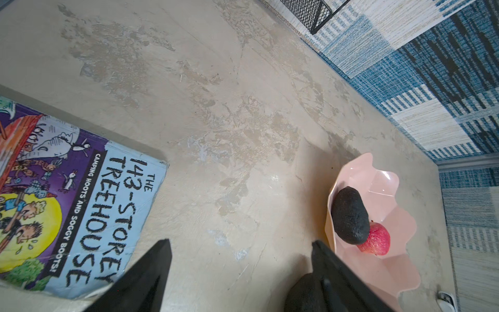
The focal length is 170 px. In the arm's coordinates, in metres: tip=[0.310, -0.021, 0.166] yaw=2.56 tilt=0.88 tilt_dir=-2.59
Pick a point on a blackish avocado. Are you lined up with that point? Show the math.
Blackish avocado: pixel (349, 212)
Where the gripper would land if it went straight down: (183, 228)
Offset right in the image: about 0.269 m
Offset up in the image: about 0.014 m
Image right, in the arm's axes = (cos(yaw), sin(yaw)) = (cos(2.56), sin(2.56)) = (-0.836, 0.549)
Image up, in the arm's axes = (-sin(yaw), cos(yaw)) = (-0.549, -0.836)
Move = offset right * image right + offset up * image up = 0.269 * (-0.836, 0.549) + 0.014 * (-0.549, -0.836) = (-0.233, 0.136) m
Goal = tip + move = (0.310, -0.021) + (-0.233, 0.136) = (0.077, 0.115) m
Distance to move = sqrt((-0.233)^2 + 0.136^2) = 0.270 m
Lined up (within 0.02 m)? 0.270 >= 0.02, so no
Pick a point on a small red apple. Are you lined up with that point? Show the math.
Small red apple: pixel (376, 245)
Where the gripper would land if it went straight down: (183, 228)
Offset right in the image: about 0.326 m
Offset up in the image: about -0.038 m
Image right, in the arm's axes = (cos(yaw), sin(yaw)) = (cos(2.56), sin(2.56)) = (-0.836, 0.549)
Image up, in the arm's axes = (-sin(yaw), cos(yaw)) = (-0.549, -0.836)
Move = offset right * image right + offset up * image up = 0.326 * (-0.836, 0.549) + (-0.038) * (-0.549, -0.836) = (-0.252, 0.211) m
Goal = tip + move = (0.310, -0.021) + (-0.252, 0.211) = (0.058, 0.190) m
Distance to move = sqrt((-0.252)^2 + 0.211^2) = 0.329 m
Lined up (within 0.02 m)? 0.329 >= 0.02, so no
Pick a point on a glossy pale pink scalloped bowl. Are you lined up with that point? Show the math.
Glossy pale pink scalloped bowl: pixel (388, 273)
Where the gripper would land if it went straight down: (183, 228)
Offset right in the image: about 0.379 m
Offset up in the image: about -0.090 m
Image right, in the arm's axes = (cos(yaw), sin(yaw)) = (cos(2.56), sin(2.56)) = (-0.836, 0.549)
Image up, in the arm's axes = (-sin(yaw), cos(yaw)) = (-0.549, -0.836)
Move = offset right * image right + offset up * image up = 0.379 * (-0.836, 0.549) + (-0.090) * (-0.549, -0.836) = (-0.267, 0.283) m
Goal = tip + move = (0.310, -0.021) + (-0.267, 0.283) = (0.043, 0.262) m
Distance to move = sqrt((-0.267)^2 + 0.283^2) = 0.389 m
Lined up (within 0.02 m)? 0.389 >= 0.02, so no
